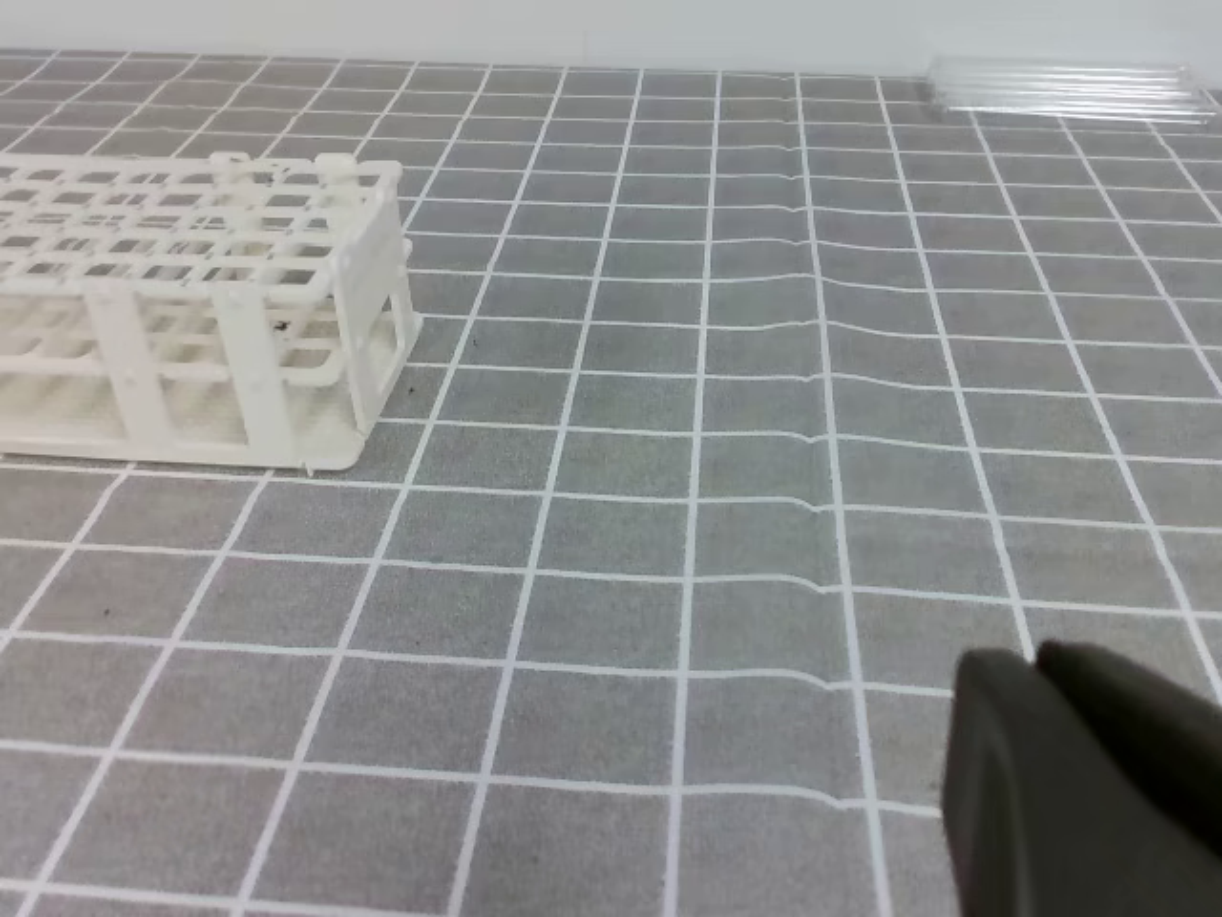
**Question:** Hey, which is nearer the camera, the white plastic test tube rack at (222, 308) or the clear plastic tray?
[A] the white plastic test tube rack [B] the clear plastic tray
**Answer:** [A]

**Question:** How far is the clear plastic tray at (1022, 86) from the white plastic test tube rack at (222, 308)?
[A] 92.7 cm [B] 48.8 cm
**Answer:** [B]

